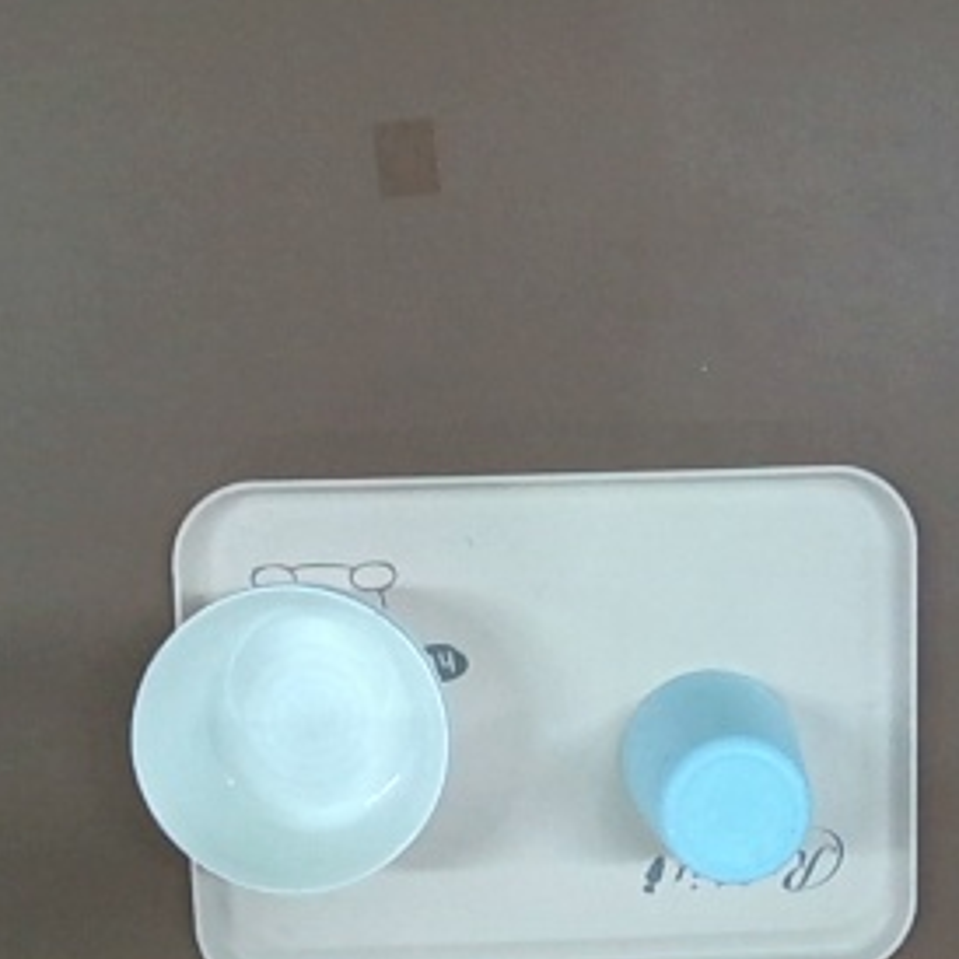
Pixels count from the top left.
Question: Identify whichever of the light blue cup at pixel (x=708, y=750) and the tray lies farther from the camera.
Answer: the tray

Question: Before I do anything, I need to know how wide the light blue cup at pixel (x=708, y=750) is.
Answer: 6.6 cm

